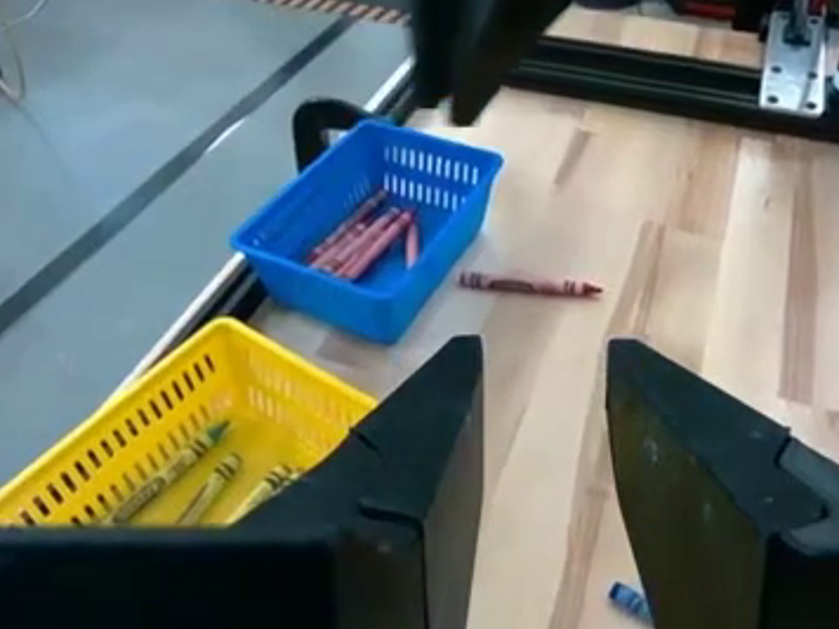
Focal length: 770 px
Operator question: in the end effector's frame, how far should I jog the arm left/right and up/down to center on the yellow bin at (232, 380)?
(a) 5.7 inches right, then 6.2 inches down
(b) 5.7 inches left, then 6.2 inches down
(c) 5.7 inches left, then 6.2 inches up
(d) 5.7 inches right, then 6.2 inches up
(b)
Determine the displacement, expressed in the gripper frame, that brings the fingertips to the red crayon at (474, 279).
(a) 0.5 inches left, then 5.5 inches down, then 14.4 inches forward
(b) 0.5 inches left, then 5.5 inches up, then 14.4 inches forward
(a)
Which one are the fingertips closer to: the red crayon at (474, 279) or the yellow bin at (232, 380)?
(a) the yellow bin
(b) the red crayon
(a)
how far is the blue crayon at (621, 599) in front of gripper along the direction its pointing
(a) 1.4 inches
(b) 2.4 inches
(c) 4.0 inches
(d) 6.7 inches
(d)
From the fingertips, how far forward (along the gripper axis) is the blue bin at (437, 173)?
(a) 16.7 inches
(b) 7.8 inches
(a)
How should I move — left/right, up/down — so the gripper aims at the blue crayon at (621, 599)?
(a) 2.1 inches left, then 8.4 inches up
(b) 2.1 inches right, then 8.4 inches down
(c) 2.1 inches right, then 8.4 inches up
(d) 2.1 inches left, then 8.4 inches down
(b)
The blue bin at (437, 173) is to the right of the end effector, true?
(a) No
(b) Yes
(a)
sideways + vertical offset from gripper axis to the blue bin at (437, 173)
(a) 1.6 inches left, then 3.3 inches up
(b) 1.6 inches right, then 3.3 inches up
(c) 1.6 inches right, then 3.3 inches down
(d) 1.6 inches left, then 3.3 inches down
(d)
